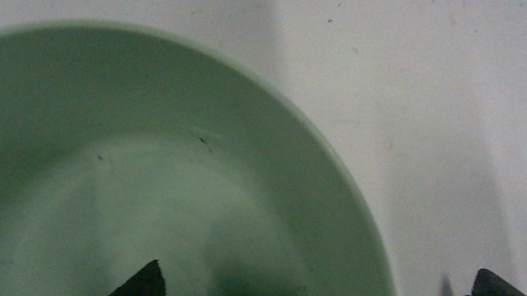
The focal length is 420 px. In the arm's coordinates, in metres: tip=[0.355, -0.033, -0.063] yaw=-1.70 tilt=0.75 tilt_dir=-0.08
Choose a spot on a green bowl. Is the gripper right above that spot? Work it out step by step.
Green bowl: at (168, 226)
Where the gripper would land: (316, 277)
Gap right in the image: about -0.041 m
Gap up in the image: about 0.014 m
Image right, in the arm's axes = (cos(yaw), sin(yaw)) = (cos(-1.70), sin(-1.70)) = (-0.129, -0.992)
Image up, in the arm's axes = (-sin(yaw), cos(yaw)) = (0.992, -0.129)
Move = gap right * image right + gap up * image up = -0.041 * (-0.129, -0.992) + 0.014 * (0.992, -0.129) = (0.019, 0.039) m
Target = tip + move = (0.355, -0.033) + (0.019, 0.039) = (0.374, 0.006) m
Distance to move = sqrt(0.019^2 + 0.039^2) = 0.043 m
Lined up (within 0.02 m)? 0.043 >= 0.02, so no
